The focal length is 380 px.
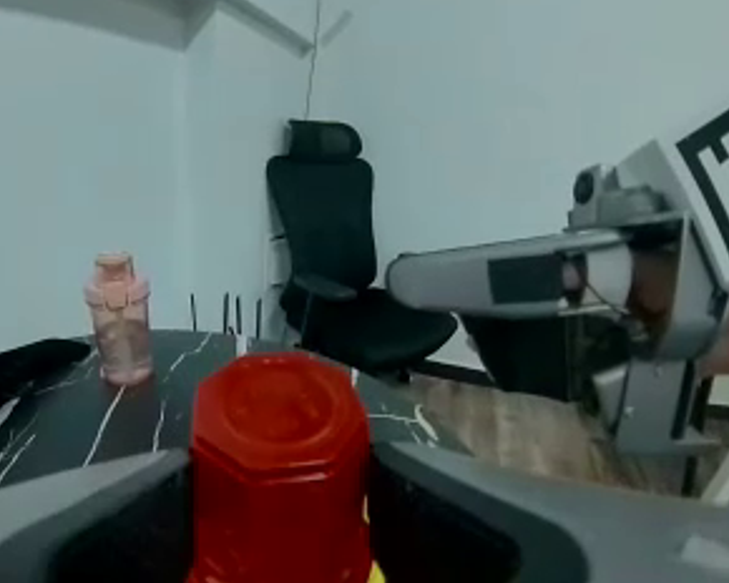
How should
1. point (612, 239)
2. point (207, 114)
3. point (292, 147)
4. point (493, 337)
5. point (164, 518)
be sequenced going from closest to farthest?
point (164, 518) < point (612, 239) < point (493, 337) < point (207, 114) < point (292, 147)

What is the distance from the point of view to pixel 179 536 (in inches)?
3.71

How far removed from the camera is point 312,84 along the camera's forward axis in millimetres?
1469

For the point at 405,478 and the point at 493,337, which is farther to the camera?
the point at 493,337

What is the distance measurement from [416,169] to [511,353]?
1.437 m

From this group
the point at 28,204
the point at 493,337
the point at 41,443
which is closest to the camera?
the point at 493,337

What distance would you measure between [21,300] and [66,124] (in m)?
0.385

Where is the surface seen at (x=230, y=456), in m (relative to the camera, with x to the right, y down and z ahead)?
(-0.036, 0.047, 0.098)

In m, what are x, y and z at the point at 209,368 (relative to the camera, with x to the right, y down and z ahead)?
(-0.219, 0.115, 0.513)

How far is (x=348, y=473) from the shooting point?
108 mm

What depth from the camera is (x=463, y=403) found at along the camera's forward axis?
1.657m

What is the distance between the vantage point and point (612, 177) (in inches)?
7.44

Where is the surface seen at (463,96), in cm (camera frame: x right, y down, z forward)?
(42.1, -75.8, 141.8)

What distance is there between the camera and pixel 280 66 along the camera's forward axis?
1.215 metres

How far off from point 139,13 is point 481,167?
131.6 cm

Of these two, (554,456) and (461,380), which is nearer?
(554,456)

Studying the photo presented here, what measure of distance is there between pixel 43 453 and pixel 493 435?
1501mm

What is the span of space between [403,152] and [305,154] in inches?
16.56

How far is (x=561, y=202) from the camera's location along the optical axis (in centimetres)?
149.0

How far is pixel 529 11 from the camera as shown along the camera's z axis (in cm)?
126.6

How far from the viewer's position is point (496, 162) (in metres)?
1.483

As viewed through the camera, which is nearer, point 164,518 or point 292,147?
point 164,518

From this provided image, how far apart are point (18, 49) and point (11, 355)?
0.571m
